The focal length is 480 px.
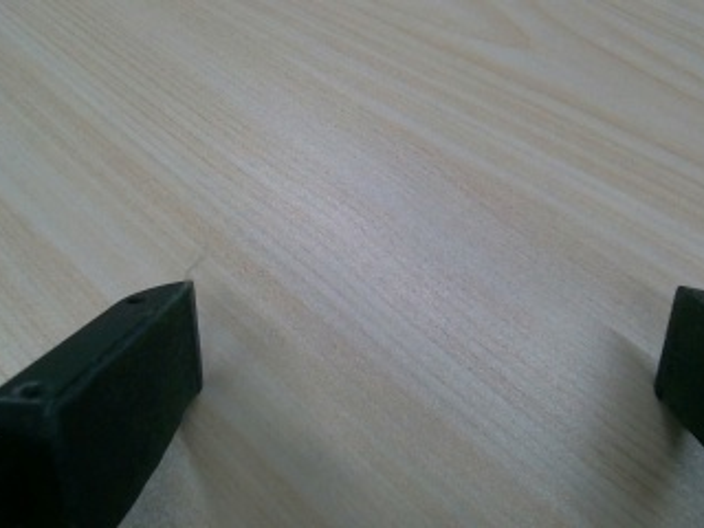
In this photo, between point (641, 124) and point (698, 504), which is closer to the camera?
point (698, 504)

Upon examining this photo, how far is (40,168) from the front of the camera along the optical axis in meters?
0.13

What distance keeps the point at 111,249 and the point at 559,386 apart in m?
0.11

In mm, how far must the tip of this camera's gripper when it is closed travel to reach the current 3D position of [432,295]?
6

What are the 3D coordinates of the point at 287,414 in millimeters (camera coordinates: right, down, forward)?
(-13, 30, 97)

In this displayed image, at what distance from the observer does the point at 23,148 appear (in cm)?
13.3

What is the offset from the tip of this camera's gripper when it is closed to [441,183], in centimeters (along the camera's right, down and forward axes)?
(0.7, -2.9, 0.8)

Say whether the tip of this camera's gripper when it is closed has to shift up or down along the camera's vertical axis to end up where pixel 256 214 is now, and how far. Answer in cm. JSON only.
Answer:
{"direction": "up", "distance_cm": 2.1}

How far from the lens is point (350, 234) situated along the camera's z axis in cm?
11.5

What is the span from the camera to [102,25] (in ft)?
0.51

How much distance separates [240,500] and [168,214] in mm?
69

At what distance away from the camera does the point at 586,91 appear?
0.431 ft

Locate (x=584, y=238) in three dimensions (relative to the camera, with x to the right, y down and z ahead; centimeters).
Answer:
(5.5, -0.6, 11.1)

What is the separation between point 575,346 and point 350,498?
56mm

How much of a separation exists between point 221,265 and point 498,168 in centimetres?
7.3

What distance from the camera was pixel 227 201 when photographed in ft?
0.40

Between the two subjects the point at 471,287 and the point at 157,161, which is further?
the point at 157,161

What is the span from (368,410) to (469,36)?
11.5 cm

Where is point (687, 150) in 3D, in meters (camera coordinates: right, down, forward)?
(0.089, -0.030, 0.120)

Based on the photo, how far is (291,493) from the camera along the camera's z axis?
0.297 feet

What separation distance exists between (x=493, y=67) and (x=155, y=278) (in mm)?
109

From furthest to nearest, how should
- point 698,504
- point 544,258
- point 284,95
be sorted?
point 284,95
point 544,258
point 698,504

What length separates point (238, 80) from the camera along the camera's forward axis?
14.0 centimetres

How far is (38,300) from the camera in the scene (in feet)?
0.37

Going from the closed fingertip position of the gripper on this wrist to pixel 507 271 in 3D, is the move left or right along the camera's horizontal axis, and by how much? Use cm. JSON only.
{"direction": "right", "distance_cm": 2.0}

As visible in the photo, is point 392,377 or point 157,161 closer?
point 392,377

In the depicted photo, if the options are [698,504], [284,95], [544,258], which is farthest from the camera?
[284,95]
